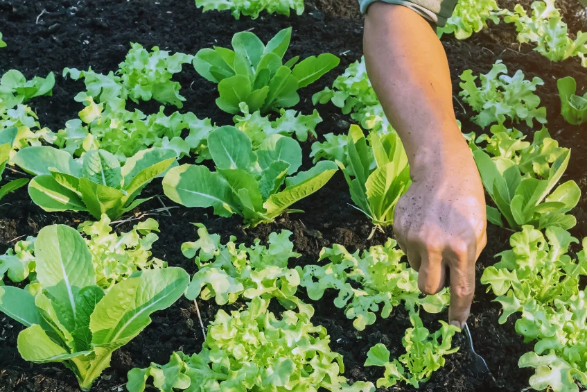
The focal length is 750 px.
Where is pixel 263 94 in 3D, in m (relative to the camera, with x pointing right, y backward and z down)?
(-0.11, -2.80, -0.38)

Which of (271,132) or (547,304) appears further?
(271,132)

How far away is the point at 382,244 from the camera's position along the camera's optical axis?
2430 mm

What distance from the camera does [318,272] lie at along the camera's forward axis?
2254mm

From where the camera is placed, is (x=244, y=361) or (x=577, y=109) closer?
(x=244, y=361)

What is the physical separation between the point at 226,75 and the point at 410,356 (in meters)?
1.38

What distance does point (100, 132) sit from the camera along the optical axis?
269 centimetres

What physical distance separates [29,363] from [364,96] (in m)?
1.48

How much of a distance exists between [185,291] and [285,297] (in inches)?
11.3

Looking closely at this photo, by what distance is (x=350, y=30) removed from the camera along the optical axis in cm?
332

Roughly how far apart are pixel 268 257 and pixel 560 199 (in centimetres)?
96

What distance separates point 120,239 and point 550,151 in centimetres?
145

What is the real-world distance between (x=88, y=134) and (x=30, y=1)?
1199 millimetres

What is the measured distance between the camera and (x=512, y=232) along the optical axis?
250 centimetres

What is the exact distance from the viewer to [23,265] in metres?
2.22

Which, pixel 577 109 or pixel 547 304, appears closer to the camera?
pixel 547 304

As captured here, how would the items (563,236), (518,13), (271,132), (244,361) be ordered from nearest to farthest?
(244,361) → (563,236) → (271,132) → (518,13)

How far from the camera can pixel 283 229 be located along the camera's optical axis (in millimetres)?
2440

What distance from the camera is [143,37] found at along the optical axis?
3.25 metres

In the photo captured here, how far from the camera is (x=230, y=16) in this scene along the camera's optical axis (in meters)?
3.40

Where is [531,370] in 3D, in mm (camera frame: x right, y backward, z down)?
(668, -2087, 489)

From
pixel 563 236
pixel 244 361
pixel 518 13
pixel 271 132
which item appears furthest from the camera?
pixel 518 13

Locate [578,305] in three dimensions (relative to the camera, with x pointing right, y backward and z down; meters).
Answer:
(0.80, -2.07, 0.31)
